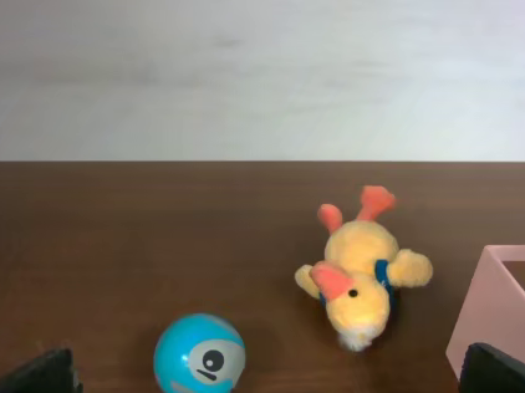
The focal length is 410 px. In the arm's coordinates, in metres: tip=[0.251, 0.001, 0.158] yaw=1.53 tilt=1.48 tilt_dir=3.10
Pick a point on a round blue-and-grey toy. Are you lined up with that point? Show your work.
Round blue-and-grey toy: at (199, 355)
Spot straight below the gripper: below the picture
Offset right in the picture ≈ -0.041 m
Offset up in the picture ≈ 0.102 m
Picture right, in the arm's axes = (cos(yaw), sin(yaw)) = (cos(1.53), sin(1.53)) = (0.041, 0.999)
Picture up, in the arm's axes = (-sin(yaw), cos(yaw)) = (-0.999, 0.041)
Move = offset right × picture right + offset up × picture up = -0.041 × (0.041, 0.999) + 0.102 × (-0.999, 0.041) = (-0.104, -0.037) m
Target = tip + move = (0.251, 0.001) + (-0.104, -0.037) = (0.147, -0.036) m
Distance to move = √((-0.104)² + (-0.037)²) = 0.110 m
Lined up (within 0.02 m)? 0.110 ≥ 0.02, so no
